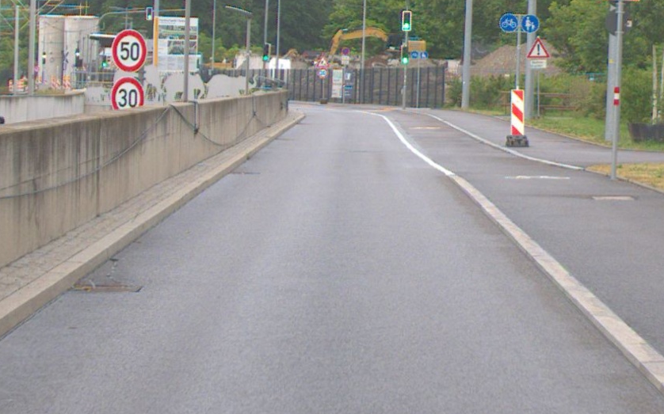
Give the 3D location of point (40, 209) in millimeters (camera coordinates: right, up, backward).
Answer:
(-2144, -15, -20005)

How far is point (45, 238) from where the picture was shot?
20453 millimetres

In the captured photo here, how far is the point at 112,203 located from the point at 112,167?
1.16 feet

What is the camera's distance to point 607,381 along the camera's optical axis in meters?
13.8

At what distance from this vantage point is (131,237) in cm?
2326

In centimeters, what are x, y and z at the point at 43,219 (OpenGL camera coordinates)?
(-217, -10, -2041)

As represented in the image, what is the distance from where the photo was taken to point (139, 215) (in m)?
26.9

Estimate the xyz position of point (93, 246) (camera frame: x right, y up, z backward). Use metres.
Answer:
(-1.90, -0.31, -21.78)

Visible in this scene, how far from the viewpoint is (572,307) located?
18.1 m

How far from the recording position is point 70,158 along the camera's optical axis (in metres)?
22.1

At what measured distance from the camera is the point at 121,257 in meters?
21.7

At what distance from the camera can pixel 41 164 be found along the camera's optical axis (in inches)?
790

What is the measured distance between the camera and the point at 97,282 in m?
19.7
